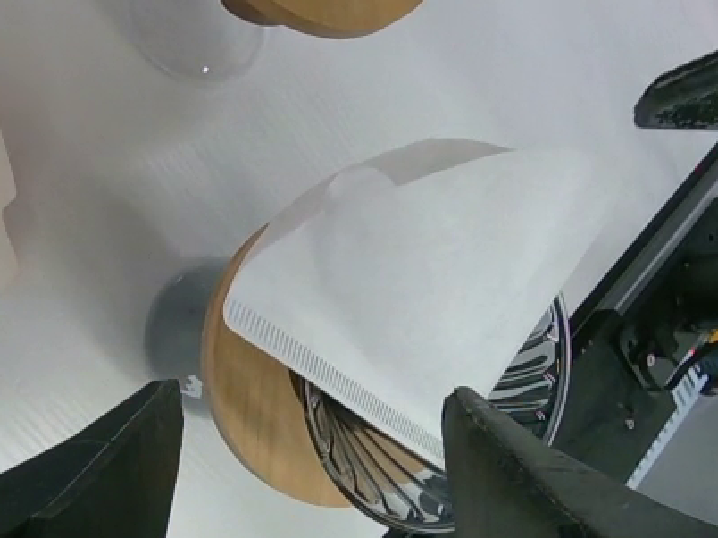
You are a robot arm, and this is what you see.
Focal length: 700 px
By my estimate, the surface at (652, 531) is 8 centimetres from the camera.
Between the surface at (645, 347) and the surface at (204, 11), the one more in the foreground is the surface at (204, 11).
The distance from the camera to the surface at (172, 134) is 38 centimetres.
Between the surface at (172, 134) and the surface at (652, 531), the distance is 35 centimetres.
